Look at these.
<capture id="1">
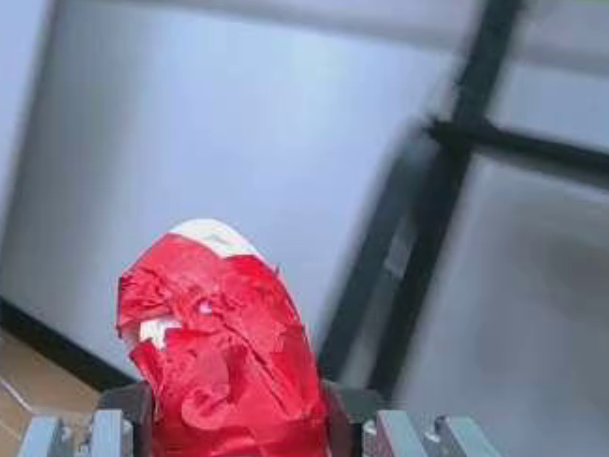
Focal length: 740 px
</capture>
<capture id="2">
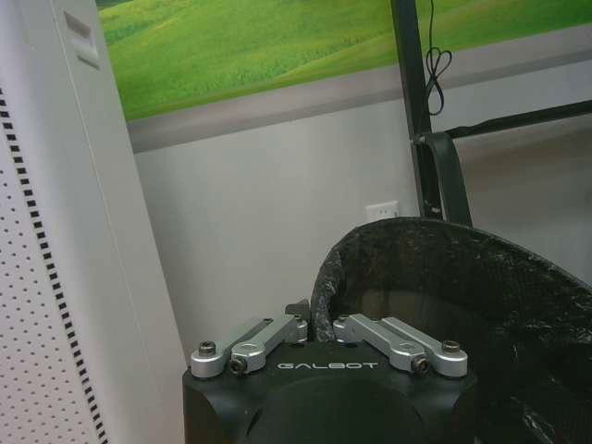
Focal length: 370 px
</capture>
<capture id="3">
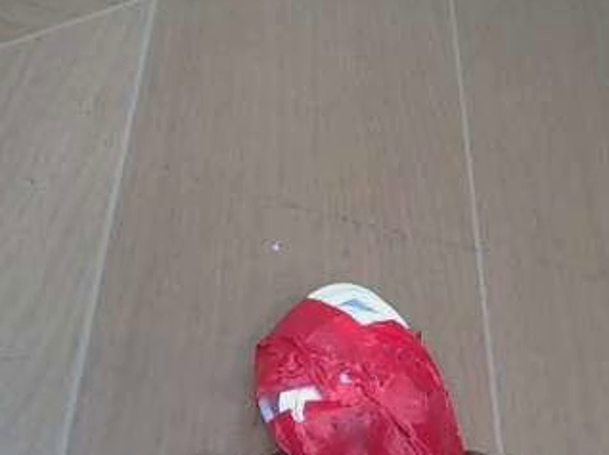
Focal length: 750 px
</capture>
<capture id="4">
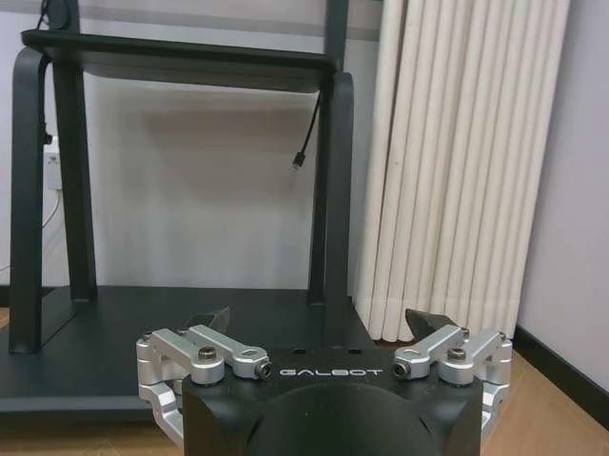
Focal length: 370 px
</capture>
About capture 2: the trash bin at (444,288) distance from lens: 11.5 in
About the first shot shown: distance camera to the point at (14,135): 40.9 in
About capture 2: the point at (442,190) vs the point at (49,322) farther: the point at (442,190)
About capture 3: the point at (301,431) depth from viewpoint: 7.9 in
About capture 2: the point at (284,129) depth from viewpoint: 37.3 in
